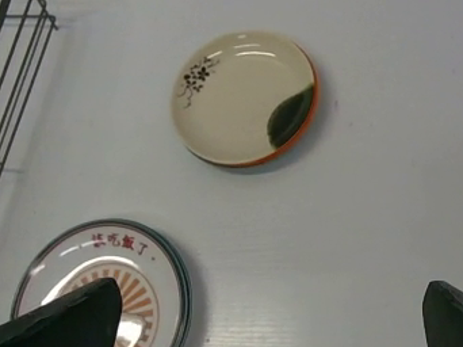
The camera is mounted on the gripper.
- How far am I from the cream plate at (x=245, y=95), measured at the fingertips?
- 17.3 in
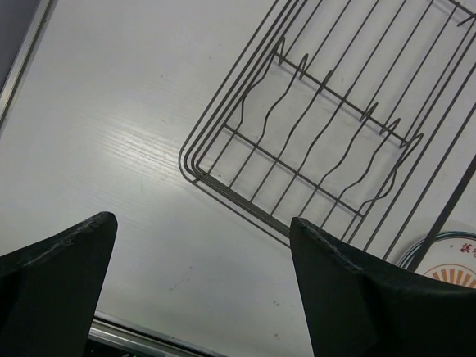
- How far am I from the orange-backed plate at (x=449, y=261), measured at the fingertips?
- 16.2 in
